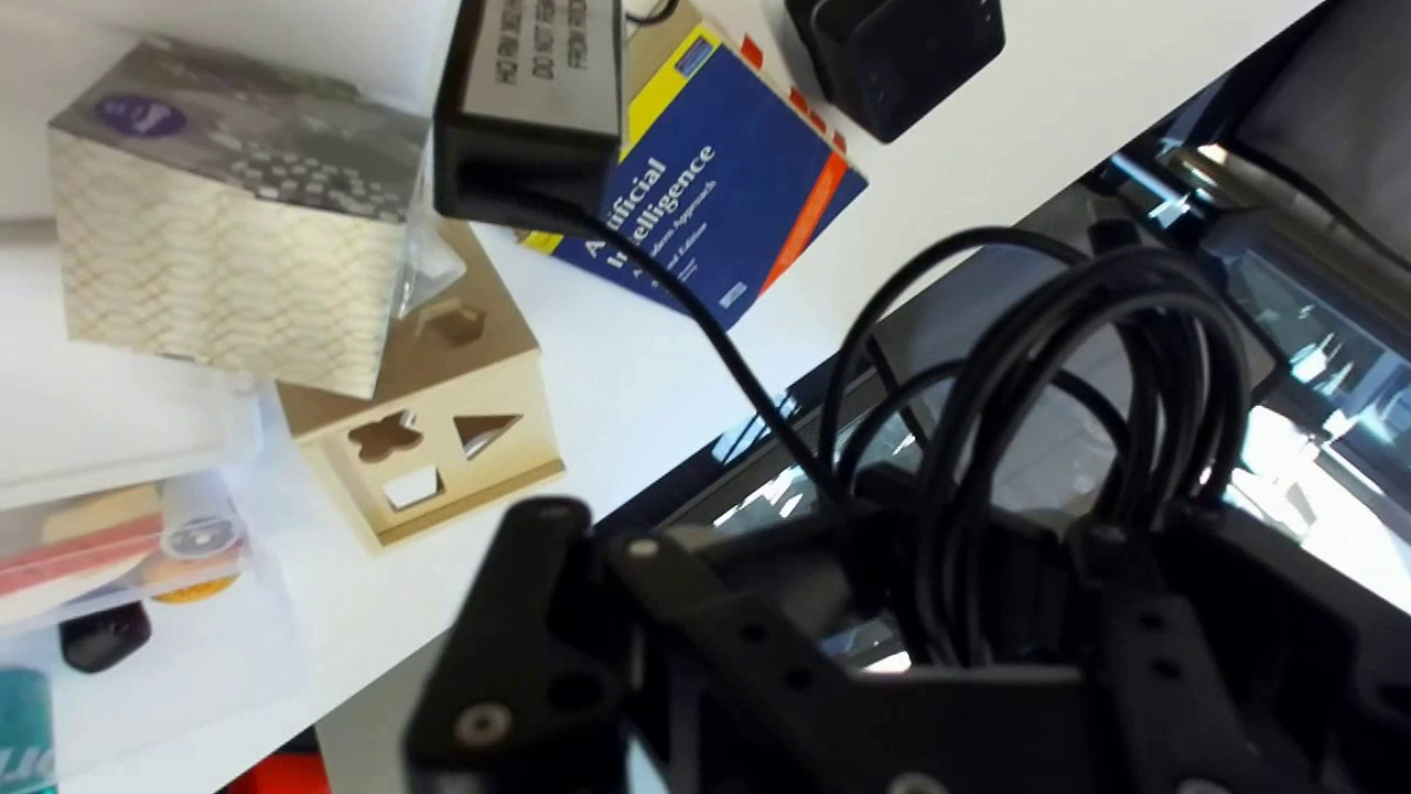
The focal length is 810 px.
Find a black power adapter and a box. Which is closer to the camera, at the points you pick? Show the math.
Black power adapter: pixel (898, 51), depth ≈ 57.5 cm
Box: pixel (233, 169), depth ≈ 34.2 cm
Compare the depths: 34.2 < 57.5
Closer: box
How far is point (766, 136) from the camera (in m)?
0.599
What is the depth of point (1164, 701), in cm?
8.1
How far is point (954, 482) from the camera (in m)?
0.139
